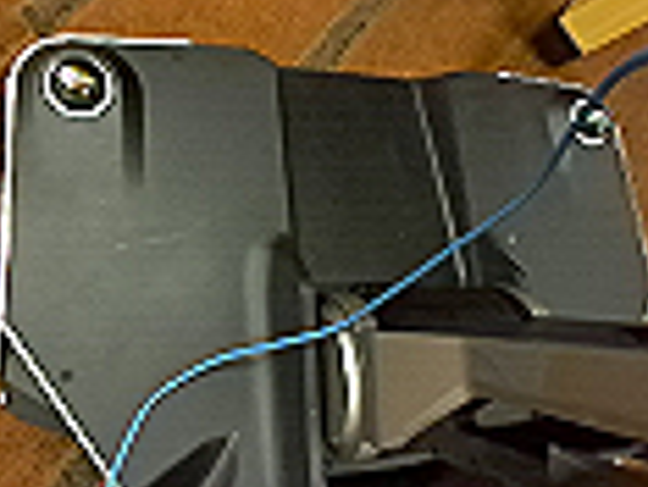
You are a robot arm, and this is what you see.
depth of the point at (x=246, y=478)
14.6 inches
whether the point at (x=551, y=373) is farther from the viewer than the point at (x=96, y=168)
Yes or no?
no
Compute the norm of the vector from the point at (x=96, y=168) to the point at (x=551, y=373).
13.9 inches
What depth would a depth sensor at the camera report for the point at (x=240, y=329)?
15.7 inches
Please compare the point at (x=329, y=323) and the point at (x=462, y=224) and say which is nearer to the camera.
the point at (x=329, y=323)
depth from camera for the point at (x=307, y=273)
15.6 inches
